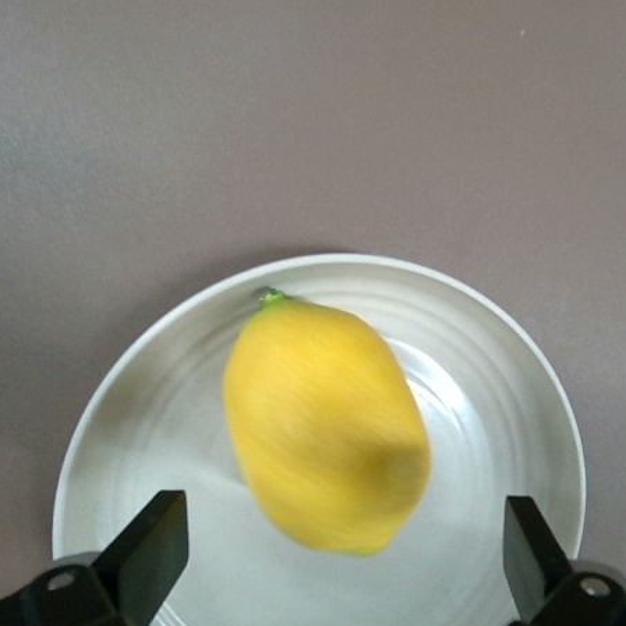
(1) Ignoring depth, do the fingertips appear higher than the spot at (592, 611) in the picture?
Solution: yes
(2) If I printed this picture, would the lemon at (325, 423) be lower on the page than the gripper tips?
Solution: no
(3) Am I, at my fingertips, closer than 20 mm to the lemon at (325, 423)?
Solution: no
